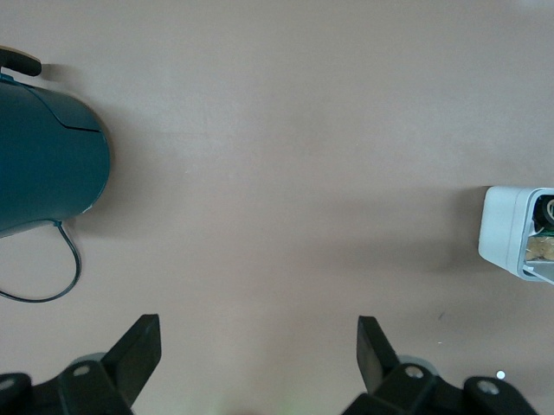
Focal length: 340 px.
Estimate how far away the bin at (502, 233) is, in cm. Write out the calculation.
Physical span: about 14.4 cm
Opposite edges: (515, 187), (515, 276)
Apparent span = 276 - 187 = 89 px
Distance = focal length * physical span / apparent span = 340 * 14.4 / 89 = 55.0 cm
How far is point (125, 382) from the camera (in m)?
0.12
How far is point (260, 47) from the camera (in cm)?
58.4
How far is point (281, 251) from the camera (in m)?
0.64
